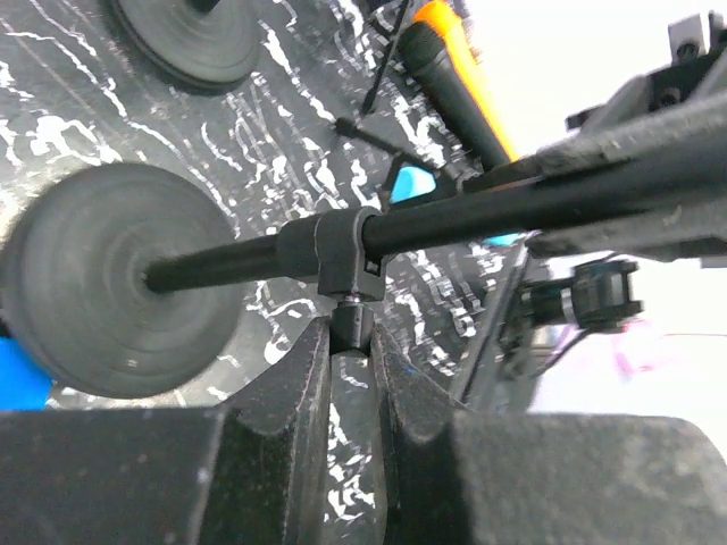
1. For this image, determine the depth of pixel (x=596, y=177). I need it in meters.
That's 0.091 meters.
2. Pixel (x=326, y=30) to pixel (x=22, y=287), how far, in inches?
13.5 inches or so.
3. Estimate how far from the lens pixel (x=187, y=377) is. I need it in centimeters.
Its depth is about 24.0 centimeters.
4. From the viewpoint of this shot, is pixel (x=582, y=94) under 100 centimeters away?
yes
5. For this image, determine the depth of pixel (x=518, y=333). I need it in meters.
I'd estimate 0.582 meters.
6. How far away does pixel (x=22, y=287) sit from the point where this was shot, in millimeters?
189 millimeters.
